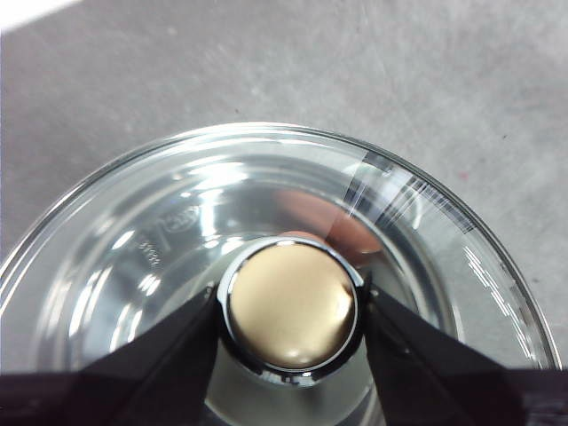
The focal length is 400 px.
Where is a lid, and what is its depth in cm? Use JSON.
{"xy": [130, 244], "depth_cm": 20.7}
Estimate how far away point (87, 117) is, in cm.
46.1
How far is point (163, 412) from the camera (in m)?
0.082
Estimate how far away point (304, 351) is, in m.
0.103
